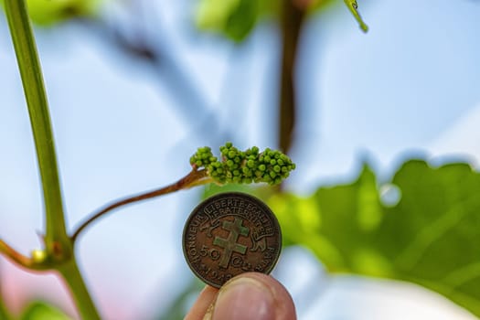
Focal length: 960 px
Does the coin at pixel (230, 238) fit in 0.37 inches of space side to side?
No.
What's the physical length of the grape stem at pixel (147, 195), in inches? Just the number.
1
